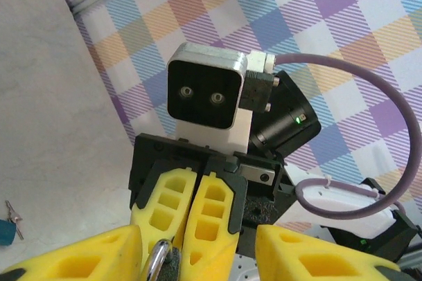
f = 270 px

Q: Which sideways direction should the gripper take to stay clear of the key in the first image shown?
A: right
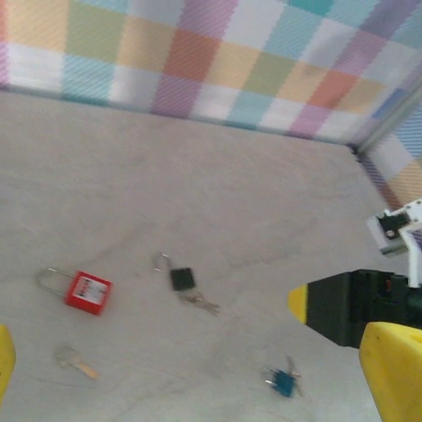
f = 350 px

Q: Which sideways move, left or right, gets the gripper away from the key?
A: right
